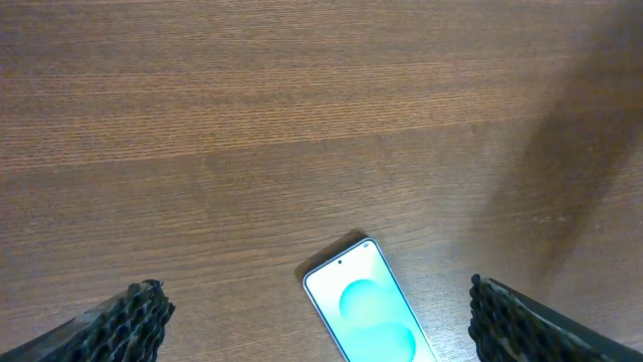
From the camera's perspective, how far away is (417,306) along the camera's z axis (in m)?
0.293

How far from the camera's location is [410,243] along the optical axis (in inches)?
11.48

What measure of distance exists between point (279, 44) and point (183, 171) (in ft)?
0.418

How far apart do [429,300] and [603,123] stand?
262 millimetres

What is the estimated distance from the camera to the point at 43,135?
23.1 cm

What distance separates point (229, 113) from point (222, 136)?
0.063ft

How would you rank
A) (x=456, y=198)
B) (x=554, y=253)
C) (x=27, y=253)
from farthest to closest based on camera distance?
(x=554, y=253)
(x=456, y=198)
(x=27, y=253)

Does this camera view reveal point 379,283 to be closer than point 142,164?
No

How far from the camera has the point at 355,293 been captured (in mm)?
272

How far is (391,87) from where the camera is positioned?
0.941 feet

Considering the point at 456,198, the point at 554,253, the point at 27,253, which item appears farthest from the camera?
the point at 554,253

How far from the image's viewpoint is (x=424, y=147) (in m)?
0.294

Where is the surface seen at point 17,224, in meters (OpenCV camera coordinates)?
(-0.216, 0.031, 0.228)

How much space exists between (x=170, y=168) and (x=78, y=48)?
0.351ft

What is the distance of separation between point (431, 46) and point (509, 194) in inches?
6.26

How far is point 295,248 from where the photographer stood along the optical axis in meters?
0.270

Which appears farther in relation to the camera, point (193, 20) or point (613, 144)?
point (613, 144)

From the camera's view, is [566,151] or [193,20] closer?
[193,20]

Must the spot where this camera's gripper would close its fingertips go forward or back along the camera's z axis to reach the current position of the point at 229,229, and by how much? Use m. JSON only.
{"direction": "forward", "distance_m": 0.163}

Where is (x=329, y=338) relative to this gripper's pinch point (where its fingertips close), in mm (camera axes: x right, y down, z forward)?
(6, 99, 181)

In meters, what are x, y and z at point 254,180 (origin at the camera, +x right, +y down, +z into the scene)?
(-0.054, -0.001, 0.263)

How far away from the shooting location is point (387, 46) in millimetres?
286

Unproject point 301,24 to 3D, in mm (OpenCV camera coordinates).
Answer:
(-17, -130, 270)

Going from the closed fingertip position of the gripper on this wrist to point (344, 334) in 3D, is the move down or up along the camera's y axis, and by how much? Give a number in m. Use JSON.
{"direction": "down", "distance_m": 0.094}

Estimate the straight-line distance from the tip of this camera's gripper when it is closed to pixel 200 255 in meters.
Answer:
0.186

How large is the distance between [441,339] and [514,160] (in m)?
0.184

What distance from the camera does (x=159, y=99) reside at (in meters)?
0.247
